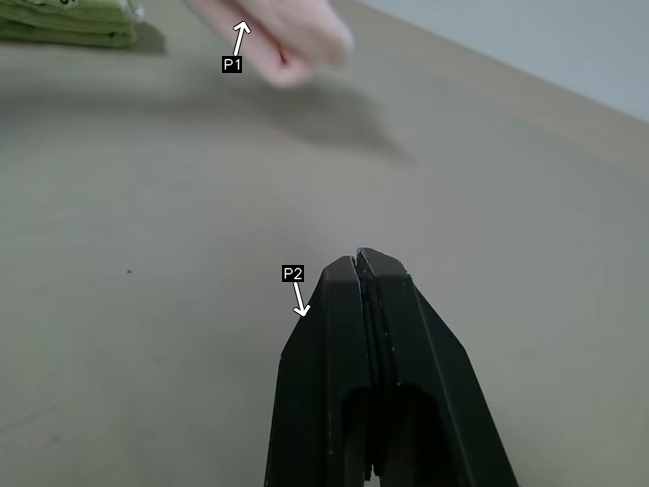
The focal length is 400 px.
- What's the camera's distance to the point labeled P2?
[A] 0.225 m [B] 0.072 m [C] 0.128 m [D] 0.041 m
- [B] 0.072 m
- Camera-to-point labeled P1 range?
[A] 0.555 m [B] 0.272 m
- [B] 0.272 m
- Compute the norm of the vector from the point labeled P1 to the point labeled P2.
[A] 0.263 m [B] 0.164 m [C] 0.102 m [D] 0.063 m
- [A] 0.263 m
